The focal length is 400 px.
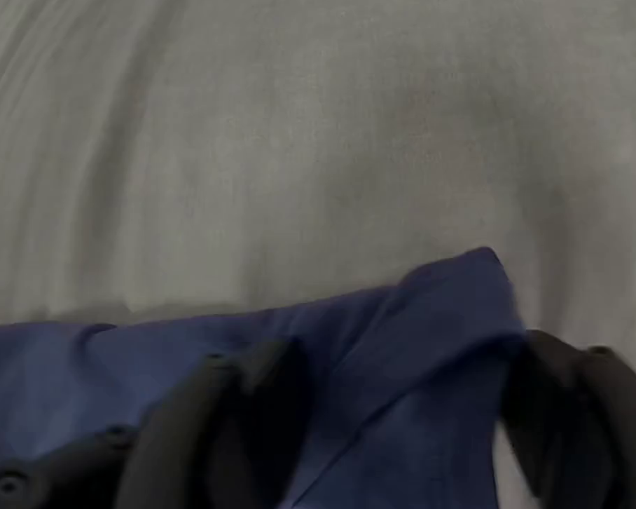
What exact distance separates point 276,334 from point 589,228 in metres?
0.102

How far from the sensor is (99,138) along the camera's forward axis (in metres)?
0.178

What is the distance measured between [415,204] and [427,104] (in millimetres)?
37

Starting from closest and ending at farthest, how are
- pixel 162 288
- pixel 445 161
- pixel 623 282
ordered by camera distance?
1. pixel 623 282
2. pixel 445 161
3. pixel 162 288

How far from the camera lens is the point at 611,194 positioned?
98 mm

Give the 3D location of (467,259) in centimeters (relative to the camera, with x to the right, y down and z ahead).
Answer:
(4.3, 0.2, 11.0)

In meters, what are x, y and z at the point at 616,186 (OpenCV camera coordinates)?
(0.091, -0.017, 0.098)

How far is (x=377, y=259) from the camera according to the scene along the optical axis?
0.120 meters

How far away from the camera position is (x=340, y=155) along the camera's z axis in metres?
0.132

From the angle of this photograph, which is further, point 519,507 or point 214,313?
point 214,313

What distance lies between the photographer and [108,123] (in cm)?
17.9

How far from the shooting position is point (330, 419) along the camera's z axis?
4.75 inches

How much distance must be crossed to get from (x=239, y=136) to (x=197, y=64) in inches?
2.11

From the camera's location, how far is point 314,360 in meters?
0.126

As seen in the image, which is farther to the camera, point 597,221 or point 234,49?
point 234,49

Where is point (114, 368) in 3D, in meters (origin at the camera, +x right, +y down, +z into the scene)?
(-0.083, 0.049, 0.149)

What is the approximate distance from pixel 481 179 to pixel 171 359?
0.123 metres

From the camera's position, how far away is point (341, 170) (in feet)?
0.429

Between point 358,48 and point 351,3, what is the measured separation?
0.097ft

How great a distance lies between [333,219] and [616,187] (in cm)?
9.1

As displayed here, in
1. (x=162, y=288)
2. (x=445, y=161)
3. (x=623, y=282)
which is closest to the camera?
(x=623, y=282)

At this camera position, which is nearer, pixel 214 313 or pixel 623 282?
pixel 623 282

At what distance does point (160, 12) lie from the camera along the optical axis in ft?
0.646
